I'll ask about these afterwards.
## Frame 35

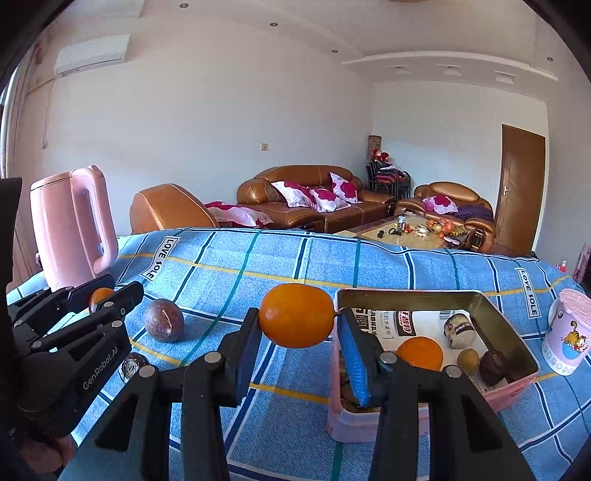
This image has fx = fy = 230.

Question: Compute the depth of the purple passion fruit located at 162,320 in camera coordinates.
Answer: Roughly 19 centimeters.

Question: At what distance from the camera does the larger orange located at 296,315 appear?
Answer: Close to 10 centimeters.

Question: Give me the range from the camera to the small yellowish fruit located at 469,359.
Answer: 16 centimeters.

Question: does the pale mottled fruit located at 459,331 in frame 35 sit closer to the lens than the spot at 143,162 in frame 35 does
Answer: yes

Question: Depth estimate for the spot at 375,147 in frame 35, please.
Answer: It's roughly 387 centimeters from the lens.

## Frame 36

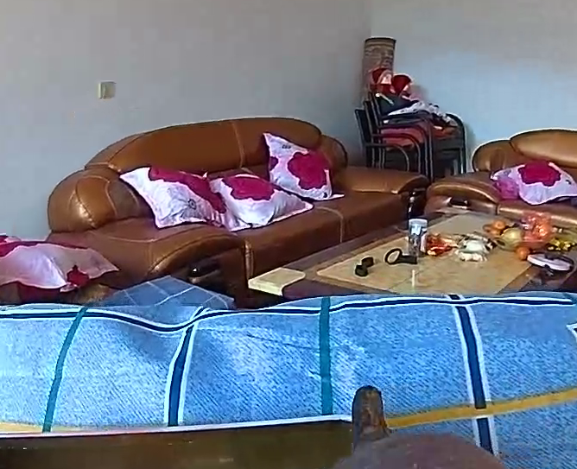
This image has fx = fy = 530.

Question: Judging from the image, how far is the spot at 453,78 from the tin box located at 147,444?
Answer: I'd say 426 centimeters.

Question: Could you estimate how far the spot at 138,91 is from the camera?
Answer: It's 277 centimeters away.

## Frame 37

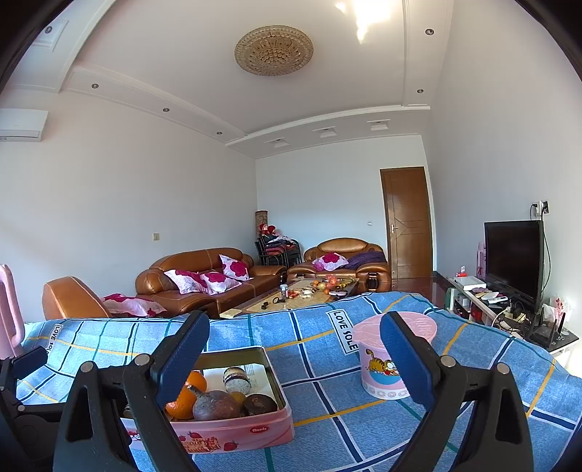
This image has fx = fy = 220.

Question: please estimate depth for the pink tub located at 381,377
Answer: The depth is 20 centimeters.

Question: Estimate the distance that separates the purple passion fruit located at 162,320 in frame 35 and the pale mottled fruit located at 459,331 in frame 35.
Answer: About 31 centimeters.

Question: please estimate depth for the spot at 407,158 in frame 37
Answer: That's 364 centimeters.

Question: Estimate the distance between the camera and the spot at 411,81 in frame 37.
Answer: The camera is 200 centimeters from the spot at 411,81 in frame 37.

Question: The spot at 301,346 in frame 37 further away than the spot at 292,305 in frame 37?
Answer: no

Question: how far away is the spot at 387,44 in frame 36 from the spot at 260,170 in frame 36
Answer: Looks like 206 centimeters.

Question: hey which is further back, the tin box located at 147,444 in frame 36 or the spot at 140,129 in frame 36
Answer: The spot at 140,129 in frame 36 sits farther back.

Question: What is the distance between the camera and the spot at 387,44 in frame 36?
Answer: Approximately 430 centimeters.

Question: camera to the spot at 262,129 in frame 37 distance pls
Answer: Maybe 346 centimeters.

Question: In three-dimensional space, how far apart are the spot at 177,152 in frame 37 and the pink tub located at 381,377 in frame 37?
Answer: Around 347 centimeters.

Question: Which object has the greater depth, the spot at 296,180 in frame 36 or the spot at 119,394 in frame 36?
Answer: The spot at 296,180 in frame 36, I'd say.

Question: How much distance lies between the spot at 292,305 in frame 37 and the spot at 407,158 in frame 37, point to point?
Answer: Best guess: 369 centimeters.

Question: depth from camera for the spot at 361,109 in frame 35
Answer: Maybe 353 centimeters.

